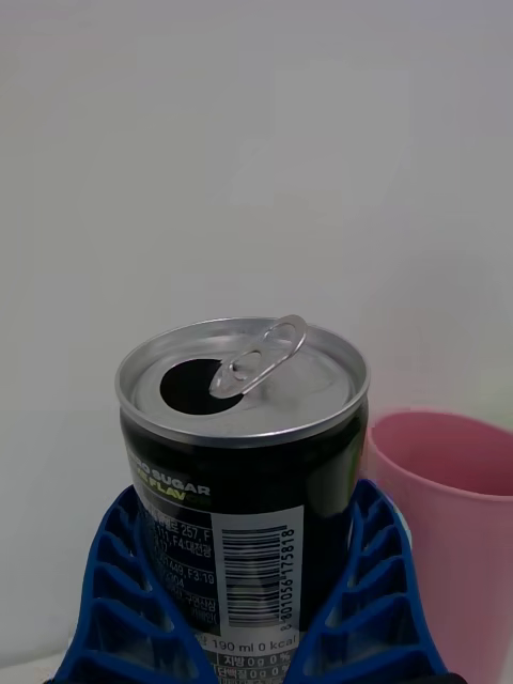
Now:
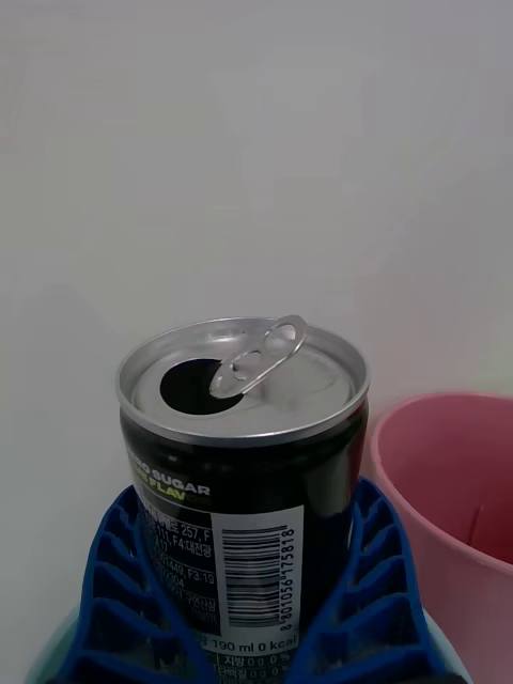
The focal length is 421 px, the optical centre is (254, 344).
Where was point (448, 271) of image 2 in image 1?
[426, 324]
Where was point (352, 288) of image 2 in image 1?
[360, 327]
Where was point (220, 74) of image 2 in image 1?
[294, 204]
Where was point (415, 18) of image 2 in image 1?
[402, 180]
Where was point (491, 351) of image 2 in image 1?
[460, 385]
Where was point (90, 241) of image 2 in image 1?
[216, 282]
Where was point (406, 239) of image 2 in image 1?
[397, 301]
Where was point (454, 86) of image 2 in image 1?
[427, 215]
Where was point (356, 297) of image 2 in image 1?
[363, 333]
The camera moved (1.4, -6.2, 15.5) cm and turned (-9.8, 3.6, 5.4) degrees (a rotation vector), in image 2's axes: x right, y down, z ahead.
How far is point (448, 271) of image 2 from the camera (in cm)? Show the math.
Same point in image 1: (426, 324)
Lens distortion: small
Corrected for the turn = (426, 324) rotated by (9.8, -3.6, -5.4) degrees = (394, 237)
Parallax in x = 394 − 448 = -54 px
Pixels from centre = 394 − 254 = 140 px
Depth = (focal length × move right − pixels from centre × move ahead) / parallax = (421 × 1.4 − 140 × 15.5) / (-54) = (589.4 − 2170) / (-54) = -1580.6 / (-54) = 29.3 cm
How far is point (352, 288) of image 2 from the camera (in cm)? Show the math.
Same point in image 1: (360, 327)
Lens distortion: small
Corrected for the turn = (360, 327) rotated by (9.8, -3.6, -5.4) degrees = (329, 246)
Parallax in y = 246 − 288 = -42 px
Pixels from centre = 246 − 344 = -98 px
Depth = (focal length × move down − pixels from centre × move ahead) / parallax = (421 × (-6.2) − (-98) × 15.5) / (-42) = (-2610.2 − (-1519)) / (-42) = -1091.2 / (-42) = 26.0 cm
